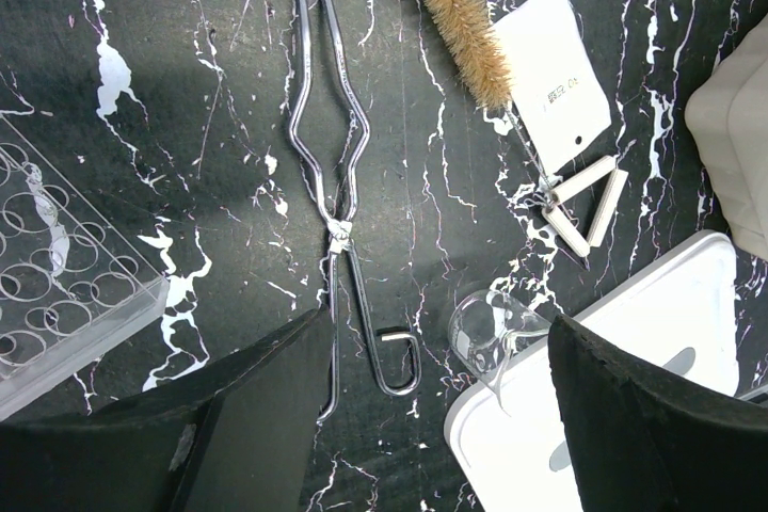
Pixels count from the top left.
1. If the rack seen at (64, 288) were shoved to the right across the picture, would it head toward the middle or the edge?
the middle
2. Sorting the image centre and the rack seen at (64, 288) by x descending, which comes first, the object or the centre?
the centre
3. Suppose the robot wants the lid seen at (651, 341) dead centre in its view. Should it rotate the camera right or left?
right
